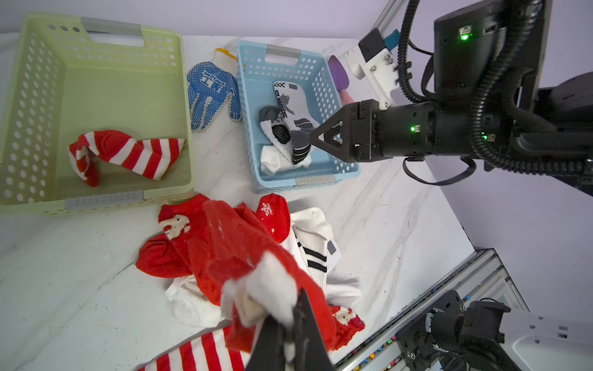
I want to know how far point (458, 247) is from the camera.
~21.4 in.
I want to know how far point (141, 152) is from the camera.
~13.5 in.
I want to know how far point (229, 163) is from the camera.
~16.4 in.
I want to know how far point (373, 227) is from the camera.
~18.8 in.
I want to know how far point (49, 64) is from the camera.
~13.3 in.
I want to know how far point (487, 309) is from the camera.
~13.3 in.
